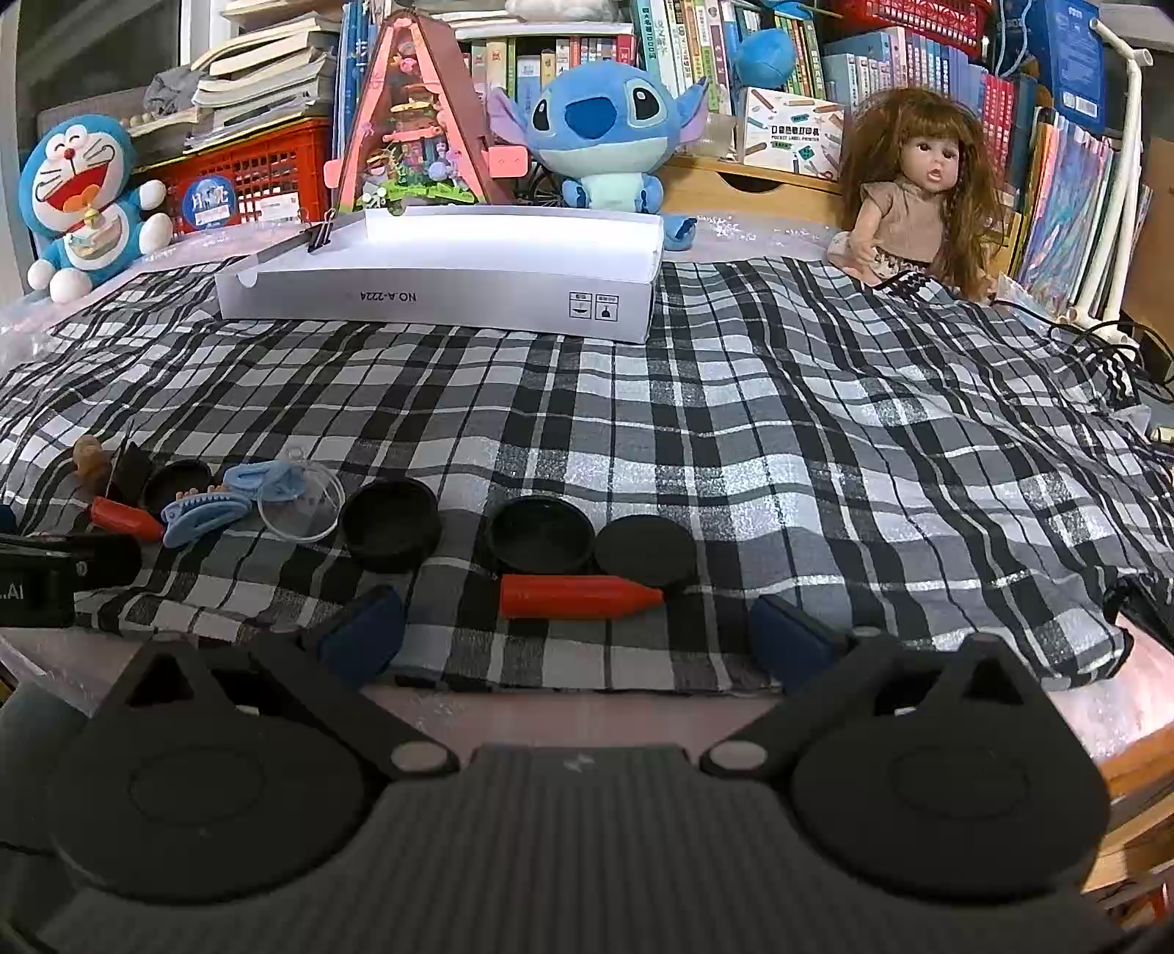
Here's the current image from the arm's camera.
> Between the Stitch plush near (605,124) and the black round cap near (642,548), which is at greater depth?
The Stitch plush
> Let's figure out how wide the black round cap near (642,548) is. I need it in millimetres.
31 millimetres
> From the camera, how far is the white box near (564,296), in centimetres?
28.1 centimetres
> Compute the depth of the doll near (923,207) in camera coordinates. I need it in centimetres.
42.9 centimetres
